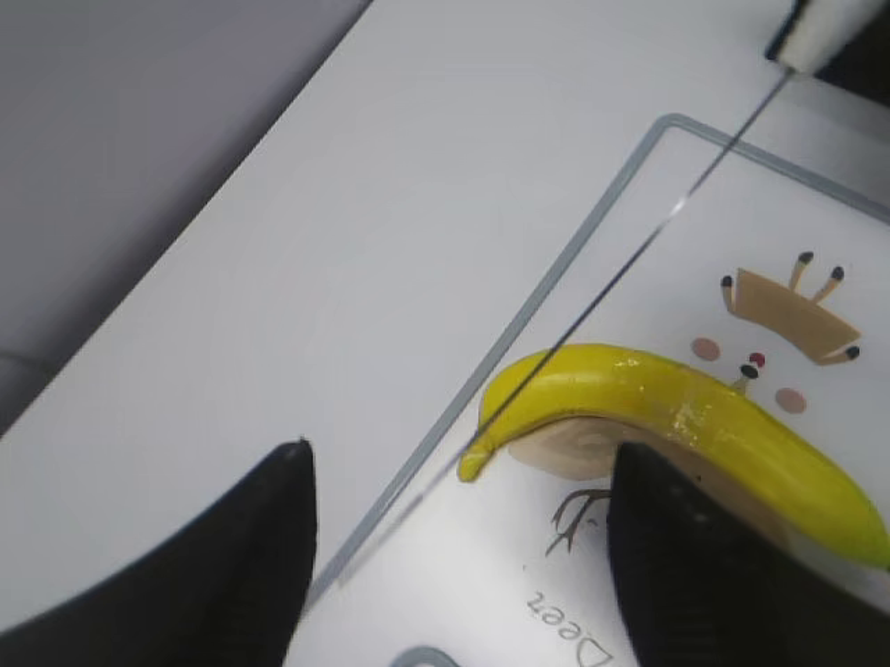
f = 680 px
**Question:** If I'm the end effector, what's the offset to the blade at (351, 570) from my fingertips in cm?
**Answer:** left: 5.3, down: 17.1, forward: 17.8

